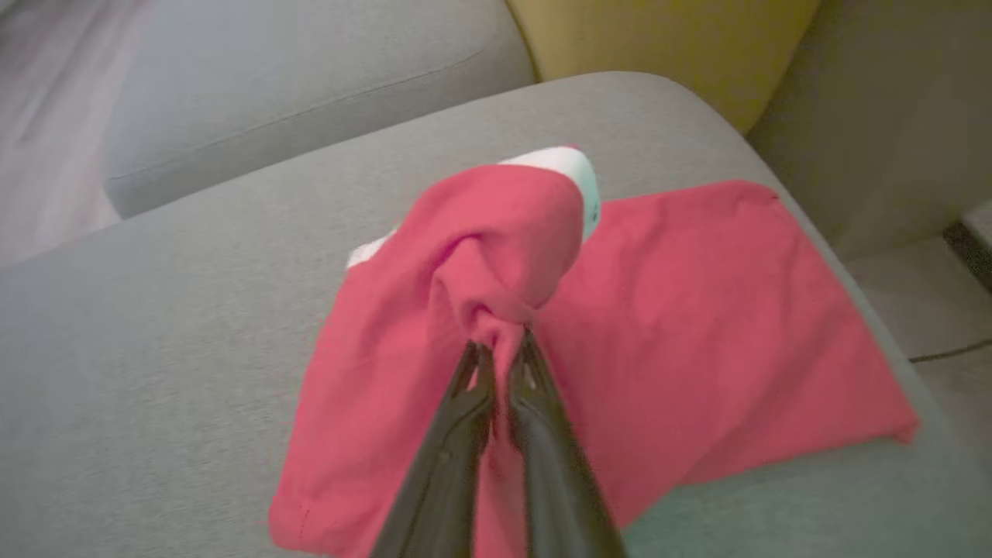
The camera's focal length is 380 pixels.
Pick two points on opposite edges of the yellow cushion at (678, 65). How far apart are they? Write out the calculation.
True size ≈ 29.4 cm
Endpoints: (535, 65), (787, 65)
Size in the image = 787 - 535 = 252 px
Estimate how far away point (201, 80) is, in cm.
44.5
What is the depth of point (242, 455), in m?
0.21
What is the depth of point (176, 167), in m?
0.43
